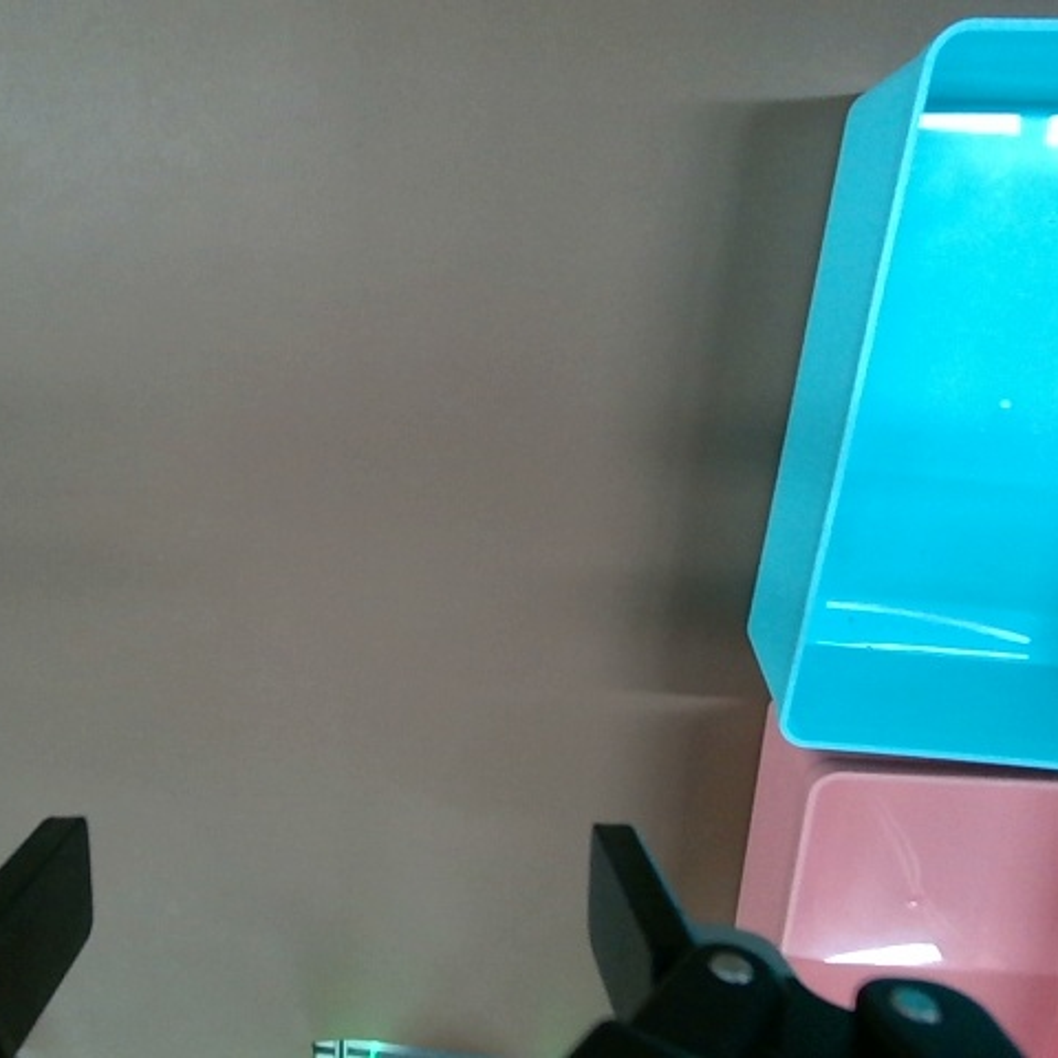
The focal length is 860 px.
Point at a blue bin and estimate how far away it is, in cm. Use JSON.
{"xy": [931, 605], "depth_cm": 49.8}
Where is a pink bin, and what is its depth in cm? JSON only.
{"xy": [955, 876], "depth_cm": 55.4}
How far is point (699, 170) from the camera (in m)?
0.43
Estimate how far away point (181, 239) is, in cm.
46.9
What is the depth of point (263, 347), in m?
0.48
